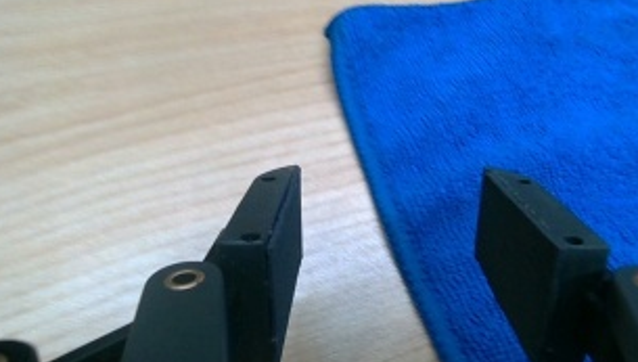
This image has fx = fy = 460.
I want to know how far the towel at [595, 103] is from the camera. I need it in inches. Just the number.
6.3
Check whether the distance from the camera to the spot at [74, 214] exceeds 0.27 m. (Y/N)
N
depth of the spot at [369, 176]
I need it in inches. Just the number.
6.0
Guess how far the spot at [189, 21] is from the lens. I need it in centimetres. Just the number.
19.3
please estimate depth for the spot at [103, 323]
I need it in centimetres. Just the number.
12.7
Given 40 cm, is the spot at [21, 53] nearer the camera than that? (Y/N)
Y
